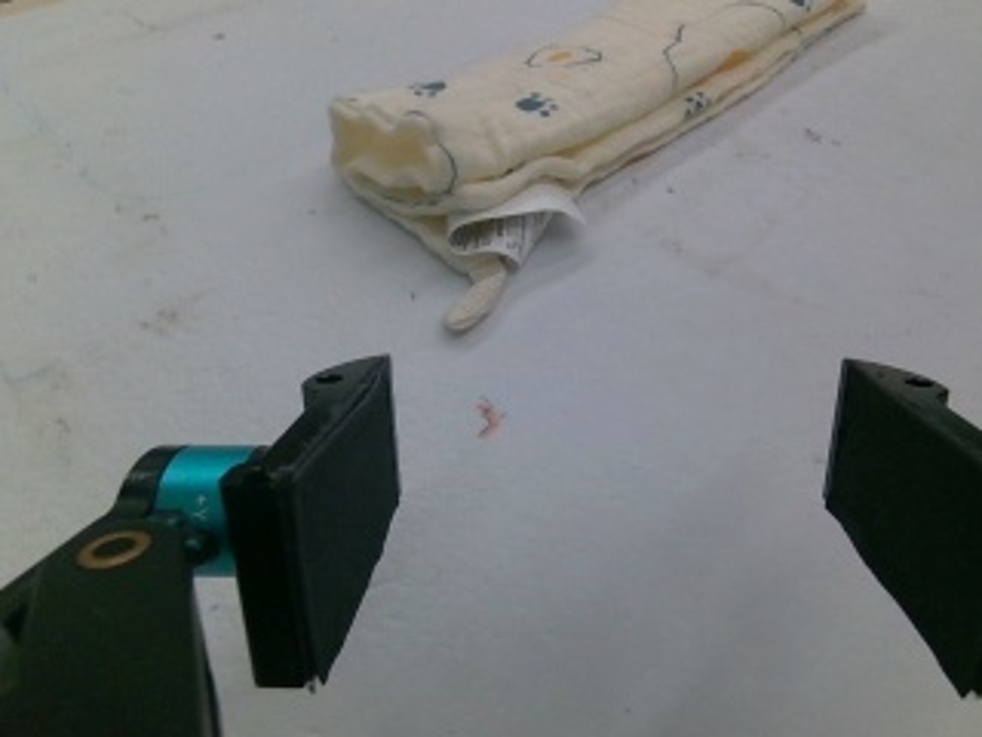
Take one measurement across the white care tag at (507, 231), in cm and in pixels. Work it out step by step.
True size ≈ 4.1 cm
Edges: (456, 251), (574, 207)
Apparent size = √((574 - 456)² + (251 - 207)²) = 126 px
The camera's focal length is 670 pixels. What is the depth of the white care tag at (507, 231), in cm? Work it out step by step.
Distance = focal length · true size / apparent size = 670 · 4.1 / 126 = 21.8 cm
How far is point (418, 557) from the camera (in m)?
0.16
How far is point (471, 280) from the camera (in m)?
0.21
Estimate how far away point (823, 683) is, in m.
0.14
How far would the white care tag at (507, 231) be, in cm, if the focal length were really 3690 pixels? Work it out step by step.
Distance = focal length · true size / apparent size = 3690 · 4.1 / 126 = 120.1 cm
